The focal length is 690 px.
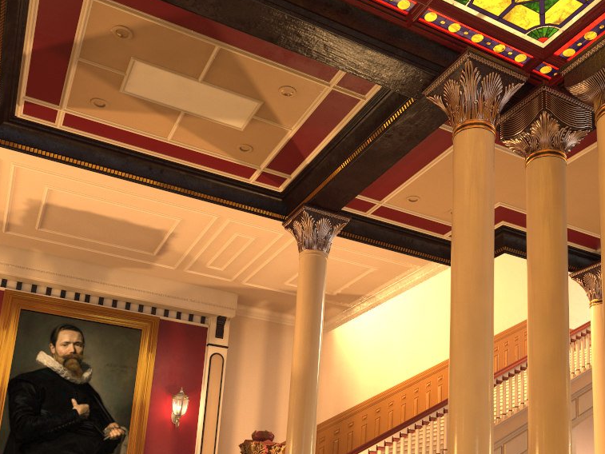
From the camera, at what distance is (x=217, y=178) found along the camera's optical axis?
8875 mm

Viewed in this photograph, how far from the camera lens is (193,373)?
1254cm

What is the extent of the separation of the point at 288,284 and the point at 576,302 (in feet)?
30.1

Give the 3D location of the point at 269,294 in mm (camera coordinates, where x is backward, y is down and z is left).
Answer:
(-13005, 1245, 603)

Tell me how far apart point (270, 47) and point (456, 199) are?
7.39 ft

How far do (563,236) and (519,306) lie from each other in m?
11.4

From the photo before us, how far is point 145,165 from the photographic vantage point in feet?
28.3

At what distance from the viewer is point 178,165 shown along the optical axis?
8692 mm

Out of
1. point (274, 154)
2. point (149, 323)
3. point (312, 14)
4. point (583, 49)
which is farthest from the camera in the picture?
point (149, 323)

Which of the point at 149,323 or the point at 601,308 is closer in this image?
the point at 601,308

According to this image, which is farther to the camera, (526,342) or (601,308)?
(526,342)

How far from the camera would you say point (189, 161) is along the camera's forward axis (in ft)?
28.4

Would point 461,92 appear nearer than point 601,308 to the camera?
Yes

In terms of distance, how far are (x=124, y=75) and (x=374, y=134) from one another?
2.51 m

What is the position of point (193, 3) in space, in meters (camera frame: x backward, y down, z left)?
(-5.90, -1.67, 0.85)

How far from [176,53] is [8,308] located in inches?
259

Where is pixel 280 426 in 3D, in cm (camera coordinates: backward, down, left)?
(-1310, 382, 40)

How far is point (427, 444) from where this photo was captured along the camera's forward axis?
480 inches

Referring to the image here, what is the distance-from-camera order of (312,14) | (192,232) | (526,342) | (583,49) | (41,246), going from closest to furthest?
(312,14)
(583,49)
(192,232)
(41,246)
(526,342)

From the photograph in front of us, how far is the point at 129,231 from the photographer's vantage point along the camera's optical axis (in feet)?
35.6

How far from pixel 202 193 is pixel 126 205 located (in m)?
1.71

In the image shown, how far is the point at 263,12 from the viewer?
19.4 ft

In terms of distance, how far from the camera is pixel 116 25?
6.67 meters
